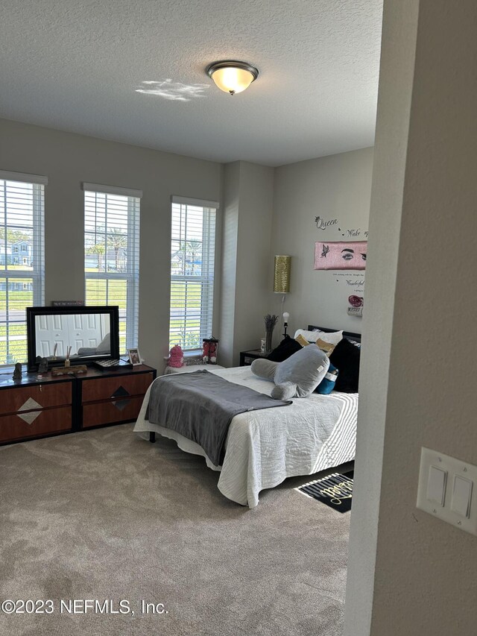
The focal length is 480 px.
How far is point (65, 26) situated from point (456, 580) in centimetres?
287

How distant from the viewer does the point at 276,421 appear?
3270 mm

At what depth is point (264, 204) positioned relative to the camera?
5.70 meters

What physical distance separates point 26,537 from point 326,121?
12.0ft

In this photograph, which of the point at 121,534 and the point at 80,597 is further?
the point at 121,534

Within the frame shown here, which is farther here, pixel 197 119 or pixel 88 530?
pixel 197 119

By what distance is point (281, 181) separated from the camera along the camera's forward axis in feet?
18.5

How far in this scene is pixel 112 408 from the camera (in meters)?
4.46

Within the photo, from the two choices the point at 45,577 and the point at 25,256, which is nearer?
the point at 45,577

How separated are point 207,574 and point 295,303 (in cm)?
355

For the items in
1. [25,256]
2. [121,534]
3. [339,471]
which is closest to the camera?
[121,534]

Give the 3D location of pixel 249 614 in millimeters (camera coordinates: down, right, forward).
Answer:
(1334, 49, 2148)

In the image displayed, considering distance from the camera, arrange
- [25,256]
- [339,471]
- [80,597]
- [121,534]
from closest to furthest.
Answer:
[80,597] < [121,534] < [339,471] < [25,256]

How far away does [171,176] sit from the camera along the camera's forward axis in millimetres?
5219

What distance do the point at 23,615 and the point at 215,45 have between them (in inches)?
118

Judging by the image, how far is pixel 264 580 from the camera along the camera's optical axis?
2387mm

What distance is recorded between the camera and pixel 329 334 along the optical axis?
4637mm

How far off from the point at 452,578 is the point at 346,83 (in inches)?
120

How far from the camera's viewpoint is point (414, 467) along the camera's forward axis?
917 mm

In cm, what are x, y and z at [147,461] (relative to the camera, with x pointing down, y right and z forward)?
(112, -71, 372)

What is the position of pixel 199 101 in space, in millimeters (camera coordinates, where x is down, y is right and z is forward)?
(-1603, -289, 3533)

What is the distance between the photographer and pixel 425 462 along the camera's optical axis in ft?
2.93

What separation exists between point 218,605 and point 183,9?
9.21 feet
